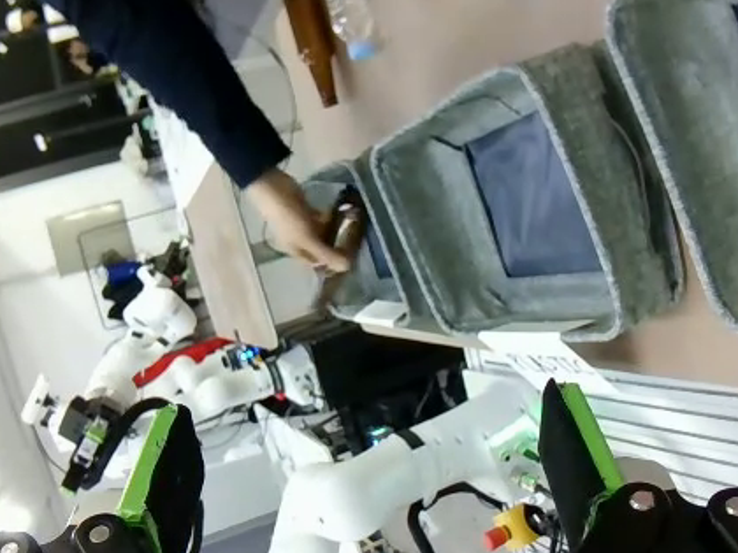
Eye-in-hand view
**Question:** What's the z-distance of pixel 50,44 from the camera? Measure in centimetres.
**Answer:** About 467.5 centimetres

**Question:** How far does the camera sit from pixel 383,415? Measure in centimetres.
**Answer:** About 232.2 centimetres

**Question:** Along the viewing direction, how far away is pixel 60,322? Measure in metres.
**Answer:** About 5.205 metres

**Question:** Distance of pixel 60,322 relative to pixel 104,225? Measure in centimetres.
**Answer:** About 95.1 centimetres

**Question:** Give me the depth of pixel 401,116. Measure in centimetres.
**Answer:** About 82.1 centimetres

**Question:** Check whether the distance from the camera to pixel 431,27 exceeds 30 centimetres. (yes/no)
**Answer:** Yes

